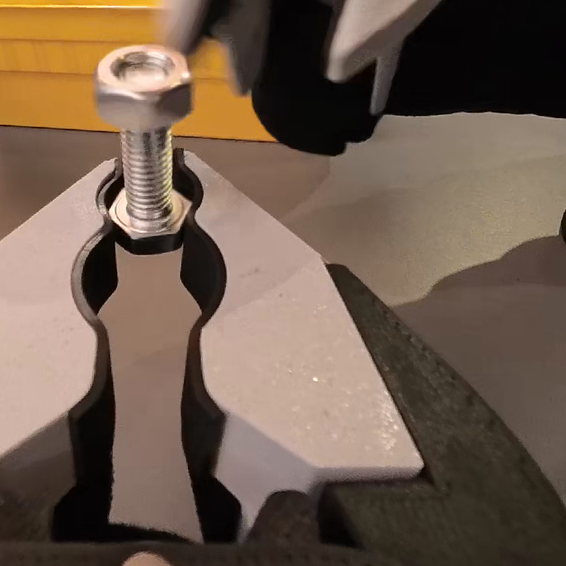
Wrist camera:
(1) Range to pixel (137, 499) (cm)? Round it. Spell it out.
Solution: Twenty-one centimetres
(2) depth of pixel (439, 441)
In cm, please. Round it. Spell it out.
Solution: Eight centimetres
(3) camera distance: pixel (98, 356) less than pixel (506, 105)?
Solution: Yes
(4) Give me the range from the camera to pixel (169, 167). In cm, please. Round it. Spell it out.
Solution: Ten centimetres
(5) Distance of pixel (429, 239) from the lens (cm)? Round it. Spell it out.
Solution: Thirty-three centimetres
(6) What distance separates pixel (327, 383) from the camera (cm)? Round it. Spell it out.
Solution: Eight centimetres
